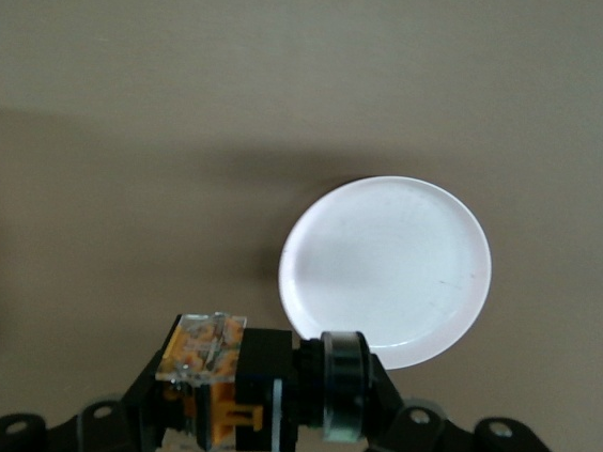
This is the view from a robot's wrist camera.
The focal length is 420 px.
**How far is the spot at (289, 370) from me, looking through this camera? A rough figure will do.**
5 in.

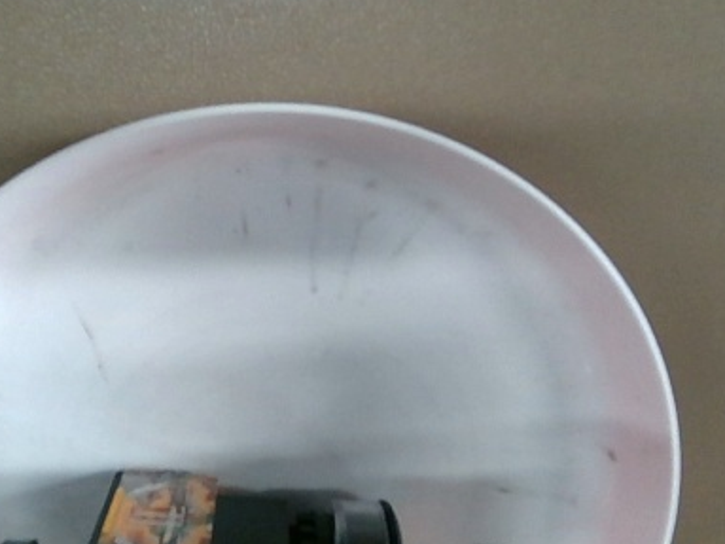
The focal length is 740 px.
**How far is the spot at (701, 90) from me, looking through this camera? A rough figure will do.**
7 in.

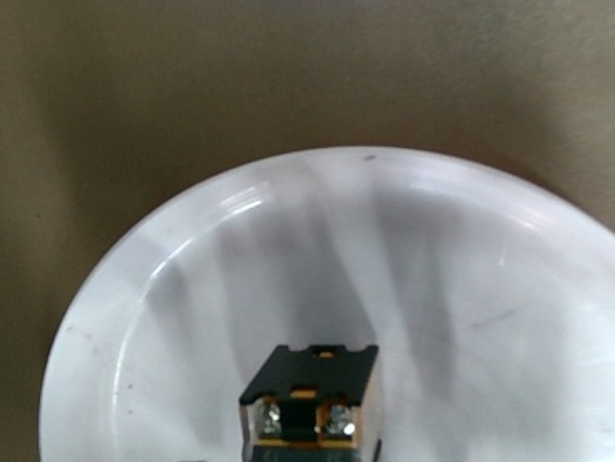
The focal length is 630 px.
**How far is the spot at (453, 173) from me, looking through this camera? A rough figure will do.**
5 in.

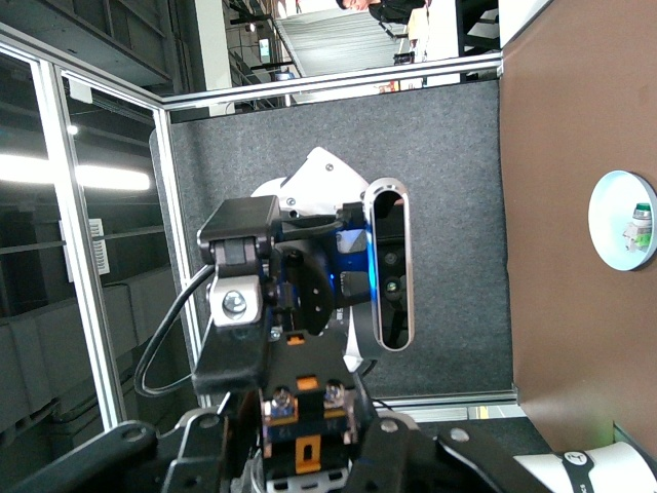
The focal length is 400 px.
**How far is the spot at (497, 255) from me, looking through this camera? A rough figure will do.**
56 in.

